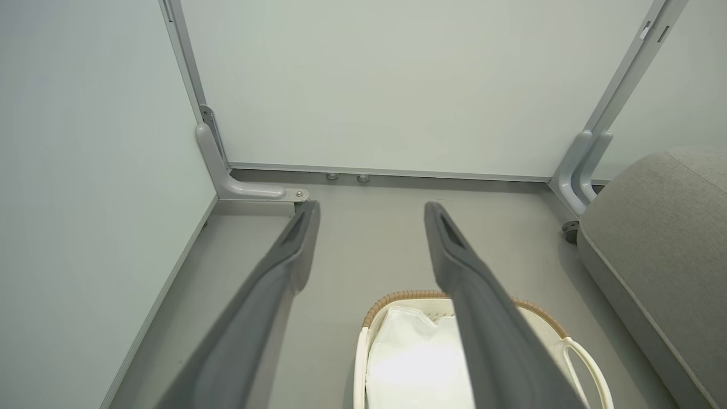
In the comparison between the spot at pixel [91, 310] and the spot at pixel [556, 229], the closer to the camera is the spot at pixel [91, 310].
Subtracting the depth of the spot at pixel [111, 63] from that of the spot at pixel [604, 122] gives 38.6cm.
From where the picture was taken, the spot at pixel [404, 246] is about 67.6cm away.
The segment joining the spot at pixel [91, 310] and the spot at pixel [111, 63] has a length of 30.3cm.
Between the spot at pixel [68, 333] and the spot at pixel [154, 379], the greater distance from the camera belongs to the spot at pixel [154, 379].
